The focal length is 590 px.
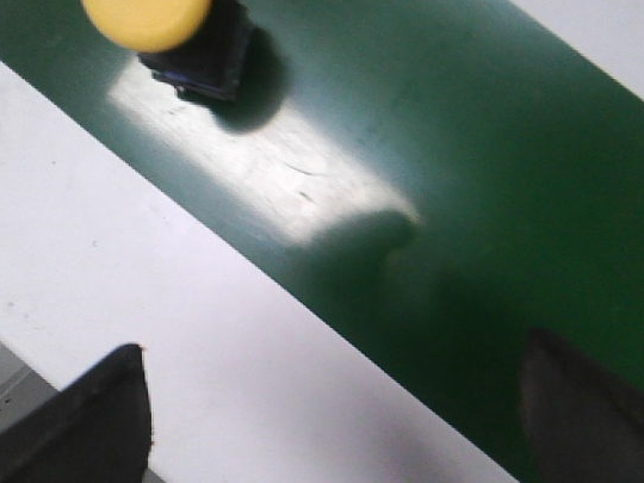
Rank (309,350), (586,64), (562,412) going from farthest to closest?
(309,350), (586,64), (562,412)

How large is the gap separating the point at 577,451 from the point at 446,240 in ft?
0.48

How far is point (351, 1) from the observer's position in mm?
237

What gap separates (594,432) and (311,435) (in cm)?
23.9

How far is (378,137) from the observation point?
23.8cm

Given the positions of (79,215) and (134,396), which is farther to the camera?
(79,215)

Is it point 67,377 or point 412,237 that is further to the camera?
point 67,377

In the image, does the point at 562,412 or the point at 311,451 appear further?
the point at 311,451

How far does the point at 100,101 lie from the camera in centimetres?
24.5

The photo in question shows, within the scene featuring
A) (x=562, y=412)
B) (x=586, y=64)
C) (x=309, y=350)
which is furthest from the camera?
(x=309, y=350)

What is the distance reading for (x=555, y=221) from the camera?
0.23 meters

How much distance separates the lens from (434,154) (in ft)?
0.77

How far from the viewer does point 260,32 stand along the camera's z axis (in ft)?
0.79

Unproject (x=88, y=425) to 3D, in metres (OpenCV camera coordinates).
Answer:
(-0.035, 0.027, 0.089)

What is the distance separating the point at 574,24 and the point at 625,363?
0.540ft

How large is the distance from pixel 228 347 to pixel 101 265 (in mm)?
80

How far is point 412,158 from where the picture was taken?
237 millimetres

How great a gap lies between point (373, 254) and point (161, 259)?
131mm

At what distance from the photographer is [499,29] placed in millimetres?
233

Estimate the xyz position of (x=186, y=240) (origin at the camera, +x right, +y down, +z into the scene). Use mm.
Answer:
(-72, -1, 314)

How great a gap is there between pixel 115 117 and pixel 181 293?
0.348ft

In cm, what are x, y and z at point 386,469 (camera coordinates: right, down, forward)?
(3.3, 11.7, 30.7)

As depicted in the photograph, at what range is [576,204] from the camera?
0.759 ft
